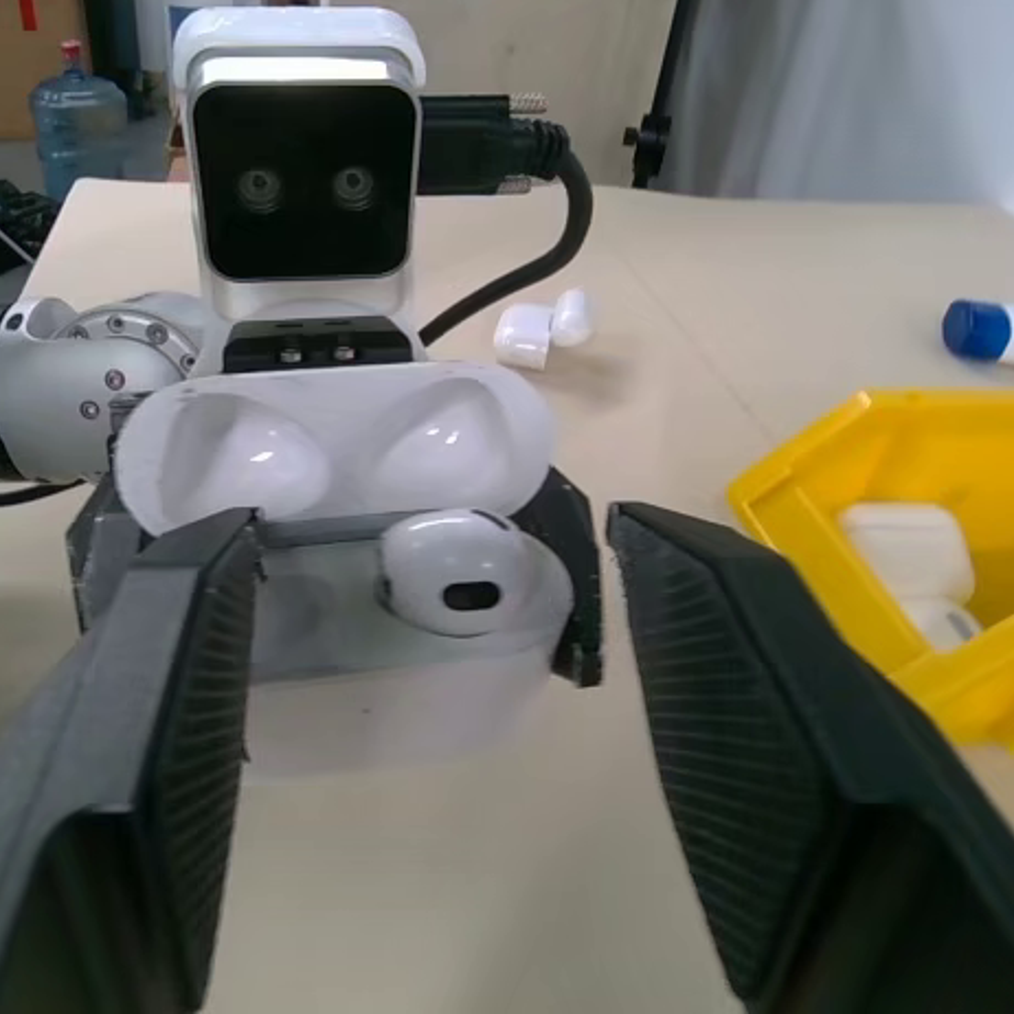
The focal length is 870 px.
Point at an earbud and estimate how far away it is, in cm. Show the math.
Location: (459, 569)
Edge pixels: (380, 572), (536, 572)
Size in the image = 536 - 380 = 156 px
Physical size ~ 2.0 cm
Distance from the camera = focal length * physical size / size in the image = 870 * 2.0 / 156 = 11.2 cm
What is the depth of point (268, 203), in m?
0.168
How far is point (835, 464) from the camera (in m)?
0.338
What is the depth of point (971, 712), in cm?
27.1
